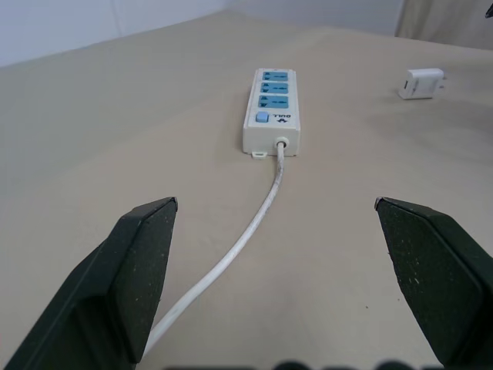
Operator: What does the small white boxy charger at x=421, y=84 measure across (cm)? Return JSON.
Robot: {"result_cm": 4.9}
